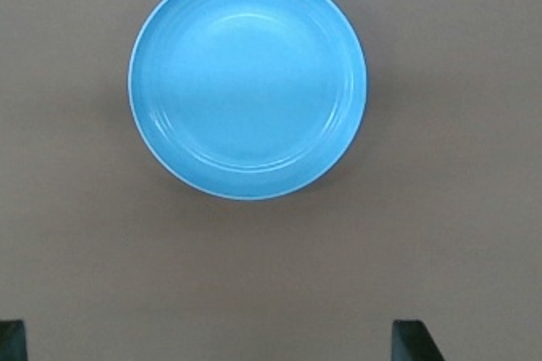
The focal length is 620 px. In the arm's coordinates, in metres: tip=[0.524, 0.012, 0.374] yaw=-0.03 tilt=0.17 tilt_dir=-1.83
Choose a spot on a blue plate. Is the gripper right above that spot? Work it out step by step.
Blue plate: pixel (247, 77)
Spot straight below the gripper: (254, 61)
Error right in the picture ≈ -0.007 m
Error up in the picture ≈ -0.013 m
Picture right, in the arm's axes = (cos(yaw), sin(yaw)) = (cos(-0.03), sin(-0.03)) = (1.000, -0.030)
Picture up, in the arm's axes = (-sin(yaw), cos(yaw)) = (0.030, 1.000)
Move = error right * picture right + error up * picture up = -0.007 * (1.000, -0.030) + (-0.013) * (0.030, 1.000) = (-0.007, -0.013) m
Target = tip + move = (0.524, 0.012) + (-0.007, -0.013) = (0.517, -0.001) m
Length of the move = sqrt((-0.007)^2 + (-0.013)^2) = 0.015 m
Lined up (within 0.02 m)? 0.015 < 0.02, so yes
